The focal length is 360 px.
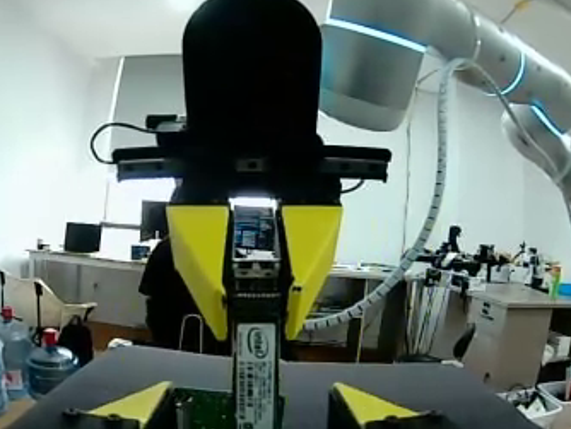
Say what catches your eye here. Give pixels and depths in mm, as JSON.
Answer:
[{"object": "slim silver optical module", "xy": [252, 330], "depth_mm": 101}]

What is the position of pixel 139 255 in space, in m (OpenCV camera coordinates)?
(-1.055, 0.285, 2.440)

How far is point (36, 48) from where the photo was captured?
2.044m

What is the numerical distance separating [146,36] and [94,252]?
6.102 feet

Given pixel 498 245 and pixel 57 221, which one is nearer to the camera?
pixel 57 221

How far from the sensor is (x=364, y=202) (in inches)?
118.95

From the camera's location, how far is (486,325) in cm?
171.2

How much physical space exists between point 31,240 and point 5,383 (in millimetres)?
1343

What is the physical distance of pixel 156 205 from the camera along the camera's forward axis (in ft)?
8.962

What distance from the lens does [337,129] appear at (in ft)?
10.155

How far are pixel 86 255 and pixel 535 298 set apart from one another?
9.927ft

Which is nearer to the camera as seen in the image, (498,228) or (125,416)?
(125,416)

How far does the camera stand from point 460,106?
9.922 feet

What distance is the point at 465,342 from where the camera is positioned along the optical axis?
1.363 m

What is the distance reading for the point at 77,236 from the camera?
2401 millimetres

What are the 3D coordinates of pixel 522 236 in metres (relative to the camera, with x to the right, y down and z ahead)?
(2.304, 0.149, 2.940)

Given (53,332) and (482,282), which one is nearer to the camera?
(53,332)

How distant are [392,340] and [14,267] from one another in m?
3.047
